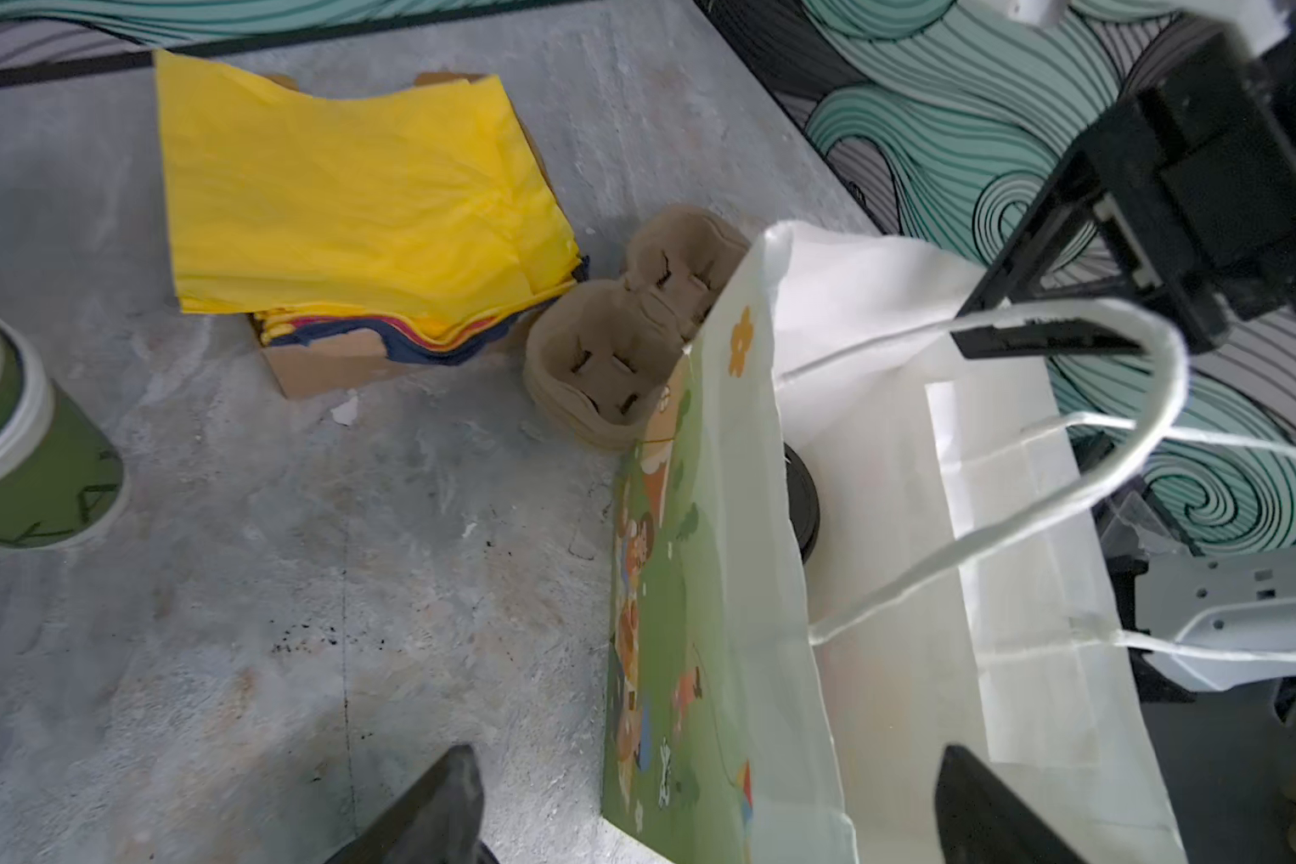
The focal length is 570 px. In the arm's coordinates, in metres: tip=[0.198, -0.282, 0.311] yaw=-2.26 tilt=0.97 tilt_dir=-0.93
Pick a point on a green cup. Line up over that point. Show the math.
Green cup: pixel (37, 491)
Going straight down, the gripper lands at: (548, 747)
Offset right in the picture ~ -0.246 m
Offset up in the picture ~ 0.100 m
Picture right, in the arm's axes = (cos(yaw), sin(yaw)) = (cos(-2.26), sin(-2.26)) = (-0.636, -0.772)
Picture up, in the arm's axes = (-sin(yaw), cos(yaw)) = (0.772, -0.636)
Move = offset right * picture right + offset up * picture up = -0.246 * (-0.636, -0.772) + 0.100 * (0.772, -0.636) = (0.234, 0.126) m
New position = tip + move = (0.198, -0.282) + (0.234, 0.126) = (0.432, -0.156) m
Distance to move = sqrt(0.234**2 + 0.126**2) = 0.266 m
Lined up to begin with (within 0.02 m)? 0.266 >= 0.02, so no
